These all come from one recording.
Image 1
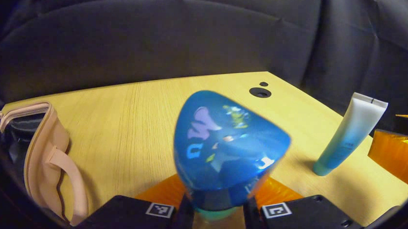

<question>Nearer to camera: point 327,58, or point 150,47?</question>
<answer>Point 150,47 is nearer the lens.</answer>
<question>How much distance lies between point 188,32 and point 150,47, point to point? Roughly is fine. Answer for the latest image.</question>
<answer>approx 0.10 metres</answer>
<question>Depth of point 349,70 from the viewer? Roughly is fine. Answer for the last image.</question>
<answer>Point 349,70 sits about 0.43 metres away.</answer>
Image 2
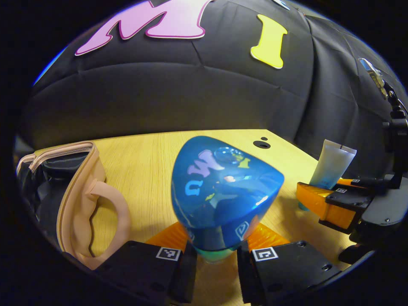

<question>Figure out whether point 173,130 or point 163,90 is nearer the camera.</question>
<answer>It looks like point 163,90 is nearer.</answer>
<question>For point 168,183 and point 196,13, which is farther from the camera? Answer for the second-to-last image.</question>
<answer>Point 196,13 lies farther out.</answer>
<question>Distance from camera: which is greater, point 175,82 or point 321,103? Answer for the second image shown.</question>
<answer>Farther: point 321,103</answer>
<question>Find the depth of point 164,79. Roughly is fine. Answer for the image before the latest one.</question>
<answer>That's 0.39 metres.</answer>
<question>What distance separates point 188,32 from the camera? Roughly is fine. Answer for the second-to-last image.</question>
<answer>It's about 0.31 metres away.</answer>
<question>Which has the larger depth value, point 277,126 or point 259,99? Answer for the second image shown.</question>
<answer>My answer is point 277,126.</answer>
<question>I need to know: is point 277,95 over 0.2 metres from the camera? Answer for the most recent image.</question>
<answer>Yes.</answer>
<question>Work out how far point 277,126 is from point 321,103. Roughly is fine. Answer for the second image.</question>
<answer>0.31 metres</answer>
